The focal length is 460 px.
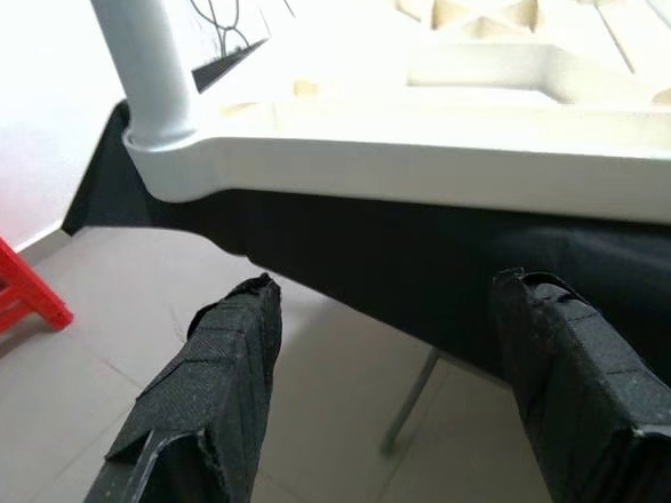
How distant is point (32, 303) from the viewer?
110.8 cm

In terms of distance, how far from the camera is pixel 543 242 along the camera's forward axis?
0.643 ft

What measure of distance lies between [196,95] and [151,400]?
230mm

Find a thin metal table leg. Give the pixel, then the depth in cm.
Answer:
[408,404], 85.8 cm

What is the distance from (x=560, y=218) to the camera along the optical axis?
0.20 m

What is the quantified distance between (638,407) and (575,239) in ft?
0.49

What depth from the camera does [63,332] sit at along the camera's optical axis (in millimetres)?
1150

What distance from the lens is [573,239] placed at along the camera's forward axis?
7.64 inches

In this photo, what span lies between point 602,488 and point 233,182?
234 millimetres

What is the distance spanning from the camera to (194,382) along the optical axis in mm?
68

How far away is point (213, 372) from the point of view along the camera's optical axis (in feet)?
0.23

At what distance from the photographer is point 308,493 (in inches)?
32.50

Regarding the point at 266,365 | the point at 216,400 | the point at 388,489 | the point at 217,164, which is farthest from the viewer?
the point at 388,489

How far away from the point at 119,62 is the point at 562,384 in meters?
0.25

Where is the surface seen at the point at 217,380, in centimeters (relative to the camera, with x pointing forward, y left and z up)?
(6.8, 1.7, -1.9)

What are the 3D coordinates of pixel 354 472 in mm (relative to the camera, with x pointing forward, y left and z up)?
(836, -35, -398)

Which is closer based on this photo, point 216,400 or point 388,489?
point 216,400

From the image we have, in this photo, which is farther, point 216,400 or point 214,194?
point 214,194
